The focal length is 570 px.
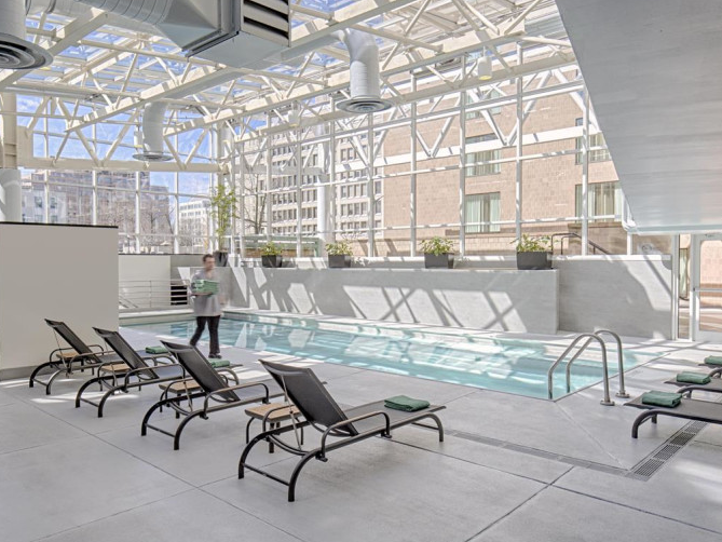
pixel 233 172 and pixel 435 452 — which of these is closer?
pixel 435 452

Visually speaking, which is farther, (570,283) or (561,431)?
(570,283)

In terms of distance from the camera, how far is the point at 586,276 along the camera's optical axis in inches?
483

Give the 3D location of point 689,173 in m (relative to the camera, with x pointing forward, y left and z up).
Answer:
(4.47, -2.55, 0.76)

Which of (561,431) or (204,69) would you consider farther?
(204,69)

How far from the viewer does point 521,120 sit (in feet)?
44.6

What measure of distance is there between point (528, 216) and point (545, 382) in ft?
21.2

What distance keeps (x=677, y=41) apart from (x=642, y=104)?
2.65ft

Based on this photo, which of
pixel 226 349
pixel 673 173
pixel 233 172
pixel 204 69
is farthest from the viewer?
pixel 233 172

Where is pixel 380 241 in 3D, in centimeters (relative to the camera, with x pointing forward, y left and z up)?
(1645, -56, 86)

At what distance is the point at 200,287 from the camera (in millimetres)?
9006

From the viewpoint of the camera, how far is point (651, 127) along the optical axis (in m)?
3.26

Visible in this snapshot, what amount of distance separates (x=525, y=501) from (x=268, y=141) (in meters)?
17.9

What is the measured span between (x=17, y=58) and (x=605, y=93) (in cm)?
627

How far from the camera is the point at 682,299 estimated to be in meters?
11.4

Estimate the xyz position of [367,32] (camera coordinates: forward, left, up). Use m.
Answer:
(10.89, -0.12, 4.56)

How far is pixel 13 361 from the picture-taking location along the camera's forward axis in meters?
7.62

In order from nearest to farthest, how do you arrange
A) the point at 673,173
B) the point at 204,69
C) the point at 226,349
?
the point at 673,173 → the point at 226,349 → the point at 204,69

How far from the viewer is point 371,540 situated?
3.16 meters

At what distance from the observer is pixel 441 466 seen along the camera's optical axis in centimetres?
432

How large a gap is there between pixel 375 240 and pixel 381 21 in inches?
236

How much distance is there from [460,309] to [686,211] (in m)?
7.06

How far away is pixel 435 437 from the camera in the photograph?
16.6 ft
